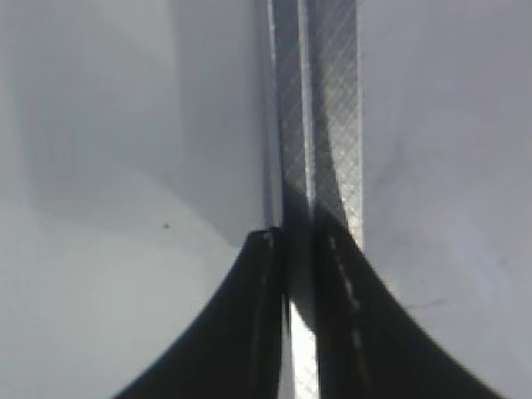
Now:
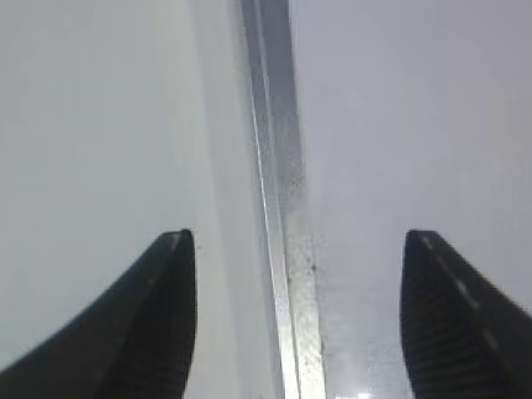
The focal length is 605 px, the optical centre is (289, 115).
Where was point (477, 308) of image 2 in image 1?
on the gripper
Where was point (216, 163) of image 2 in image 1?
[189, 69]
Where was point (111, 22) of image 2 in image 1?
out of view
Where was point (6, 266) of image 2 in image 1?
out of view
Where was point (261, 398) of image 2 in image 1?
out of view
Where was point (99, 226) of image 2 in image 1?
out of view
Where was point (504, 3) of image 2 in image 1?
out of view
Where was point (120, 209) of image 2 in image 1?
out of view
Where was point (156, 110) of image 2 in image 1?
out of view
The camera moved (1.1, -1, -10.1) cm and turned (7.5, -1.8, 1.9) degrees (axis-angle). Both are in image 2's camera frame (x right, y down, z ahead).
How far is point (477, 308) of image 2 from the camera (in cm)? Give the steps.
In image 1: it moves with the camera, so can't triangulate
Depth ≈ 8.8 cm
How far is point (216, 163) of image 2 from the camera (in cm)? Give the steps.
In image 1: (189, 69)
Lens distortion: small
Corrected for the turn = (189, 69) rotated by (-7.5, 1.8, -1.9) degrees = (208, 151)
Disparity in y = 151 - 163 = -12 px
Pixels from centre = 151 - 115 = 36 px
Depth = (focal length · move down - pixels from centre · move ahead) / disparity = (605 · (-1) - 36 · (-10.1)) / (-12) = (-605 - (-363.6)) / (-12) = -241.4 / (-12) = 20.1 cm
